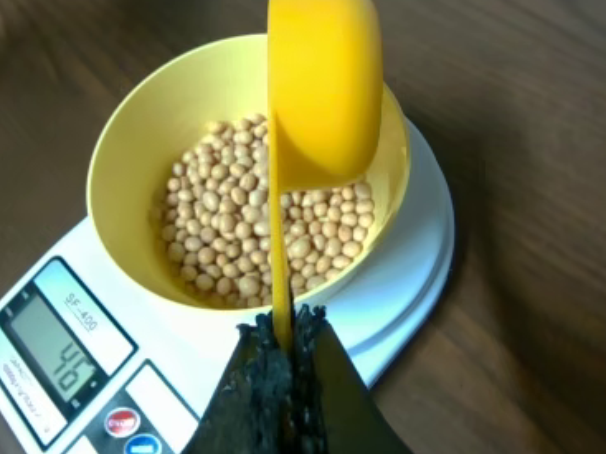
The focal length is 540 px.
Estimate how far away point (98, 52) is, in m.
0.364
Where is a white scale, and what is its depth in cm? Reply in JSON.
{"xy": [99, 375], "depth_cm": 22.6}
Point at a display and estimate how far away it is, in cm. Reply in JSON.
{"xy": [63, 360], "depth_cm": 23.3}
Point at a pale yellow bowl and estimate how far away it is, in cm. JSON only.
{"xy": [205, 88], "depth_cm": 23.6}
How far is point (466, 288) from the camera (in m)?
0.241
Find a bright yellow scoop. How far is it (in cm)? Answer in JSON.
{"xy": [340, 80], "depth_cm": 11.4}
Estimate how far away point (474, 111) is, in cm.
29.1
